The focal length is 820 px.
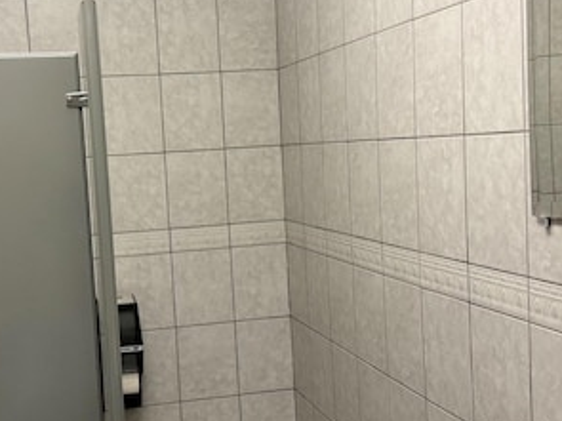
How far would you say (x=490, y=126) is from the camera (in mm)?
1676

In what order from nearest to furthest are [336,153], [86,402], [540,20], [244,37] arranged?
1. [540,20]
2. [86,402]
3. [336,153]
4. [244,37]

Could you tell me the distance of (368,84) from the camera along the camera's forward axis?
2.18 metres

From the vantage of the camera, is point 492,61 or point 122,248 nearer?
point 492,61

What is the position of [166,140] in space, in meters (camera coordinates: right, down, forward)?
(-0.40, -0.24, 2.81)

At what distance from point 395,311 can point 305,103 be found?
83 centimetres

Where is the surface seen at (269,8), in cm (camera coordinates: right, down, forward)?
(-4, -71, 290)

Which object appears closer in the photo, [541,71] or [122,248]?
[541,71]

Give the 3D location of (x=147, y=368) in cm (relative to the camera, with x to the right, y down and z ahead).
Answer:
(-47, 56, 286)

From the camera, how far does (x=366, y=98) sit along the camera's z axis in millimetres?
2194

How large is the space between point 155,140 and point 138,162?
99 millimetres

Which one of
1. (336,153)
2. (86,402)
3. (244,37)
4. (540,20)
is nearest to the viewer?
(540,20)

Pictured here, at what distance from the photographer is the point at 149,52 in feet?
9.13

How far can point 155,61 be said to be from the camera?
2.79 m

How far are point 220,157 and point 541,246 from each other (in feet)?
5.01

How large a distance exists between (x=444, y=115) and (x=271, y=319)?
1348 millimetres

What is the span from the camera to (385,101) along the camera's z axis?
2093 millimetres

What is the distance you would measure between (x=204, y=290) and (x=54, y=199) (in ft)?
4.01

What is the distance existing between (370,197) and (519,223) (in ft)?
2.16

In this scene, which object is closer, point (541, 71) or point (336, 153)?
point (541, 71)

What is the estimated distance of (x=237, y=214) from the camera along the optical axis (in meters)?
2.91

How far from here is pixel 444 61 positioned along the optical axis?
1820 millimetres

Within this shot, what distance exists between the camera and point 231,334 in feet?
9.66
